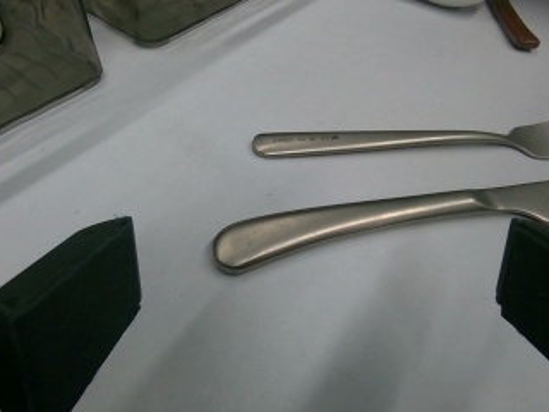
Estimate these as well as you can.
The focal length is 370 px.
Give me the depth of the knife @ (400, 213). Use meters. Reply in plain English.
Measured from the camera, the knife @ (400, 213) is 0.148 meters away.
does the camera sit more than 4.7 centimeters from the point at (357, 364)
Yes.
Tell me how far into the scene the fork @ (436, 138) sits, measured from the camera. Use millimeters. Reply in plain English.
From the viewpoint of this photo, the fork @ (436, 138) is 177 millimeters away.
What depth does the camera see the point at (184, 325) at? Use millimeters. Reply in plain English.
The point at (184, 325) sits 119 millimeters from the camera.
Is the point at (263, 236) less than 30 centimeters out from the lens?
Yes.
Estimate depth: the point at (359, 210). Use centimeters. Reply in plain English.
The distance from the camera to the point at (359, 210) is 14.7 centimeters.
